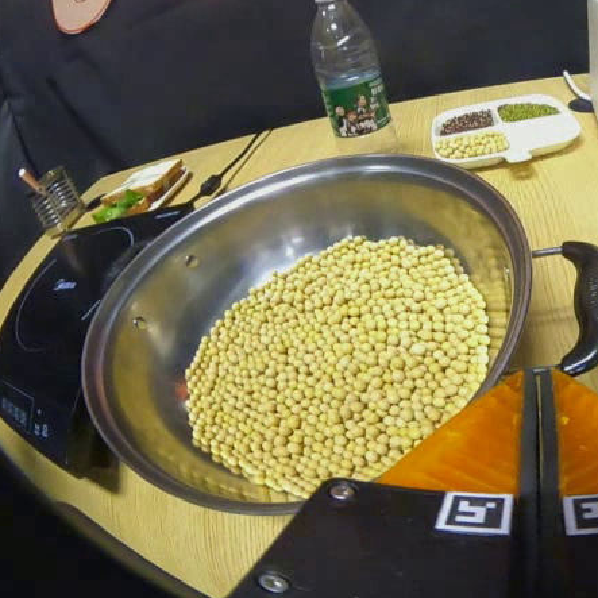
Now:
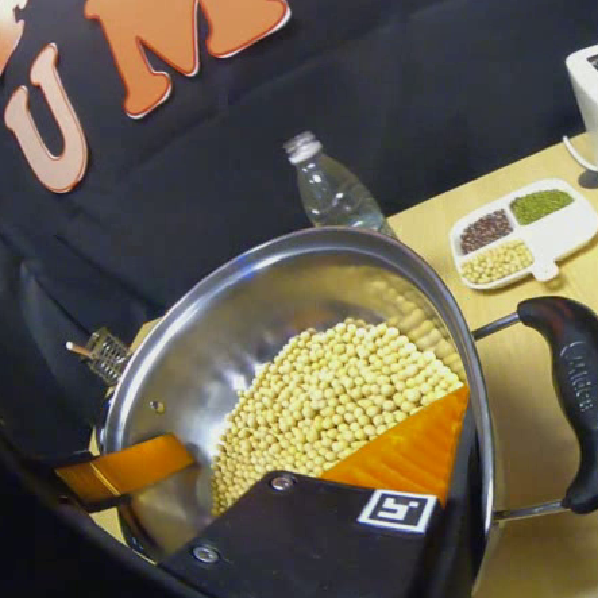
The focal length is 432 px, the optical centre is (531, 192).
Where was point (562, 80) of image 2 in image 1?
[577, 14]
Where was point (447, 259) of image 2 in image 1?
[426, 137]
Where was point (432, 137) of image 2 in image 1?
[440, 48]
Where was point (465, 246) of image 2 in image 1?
[445, 130]
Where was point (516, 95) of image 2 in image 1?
[529, 25]
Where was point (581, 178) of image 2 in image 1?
[571, 102]
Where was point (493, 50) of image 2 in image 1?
out of view
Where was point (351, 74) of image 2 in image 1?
out of view
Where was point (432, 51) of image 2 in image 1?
out of view
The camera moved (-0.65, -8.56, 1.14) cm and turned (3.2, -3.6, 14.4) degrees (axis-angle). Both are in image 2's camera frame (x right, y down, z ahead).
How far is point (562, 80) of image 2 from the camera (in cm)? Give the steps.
In image 1: (577, 14)
Lens distortion: too large to triangulate
Estimated depth ≈ 65.9 cm
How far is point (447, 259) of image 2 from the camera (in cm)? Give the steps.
In image 1: (426, 137)
Lens distortion: too large to triangulate
Estimated depth ≈ 45.7 cm
